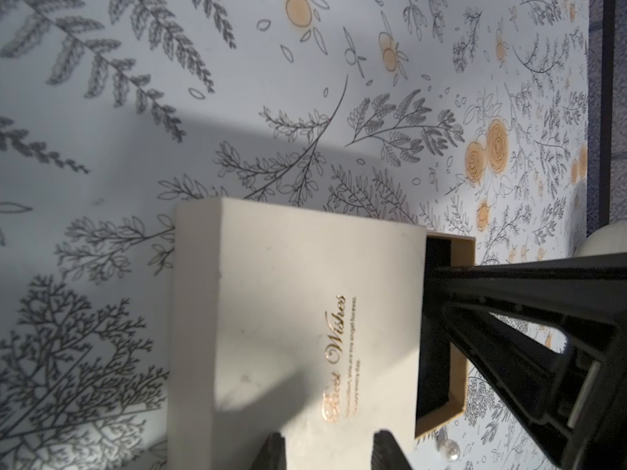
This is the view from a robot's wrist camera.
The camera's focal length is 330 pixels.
Question: Which has the larger distance to the camera, the cream jewelry box located at (291, 353) or the spot at (473, 291)?
1. the spot at (473, 291)
2. the cream jewelry box located at (291, 353)
Answer: 1

Question: Check which of the earrings located at (452, 450) and the spot at (160, 377) is farther from the camera.
1. the spot at (160, 377)
2. the earrings located at (452, 450)
Answer: 2

Question: Report the point-to-point distance between the cream jewelry box located at (291, 353) and the spot at (473, 291).
1. 3.8 cm
2. 5.5 cm
3. 7.9 cm
Answer: 3

Question: How far away does the flowery table cloth located at (24, 116) sit from the point where this was shot?
1. 4.9 cm
2. 8.7 cm
Answer: 2

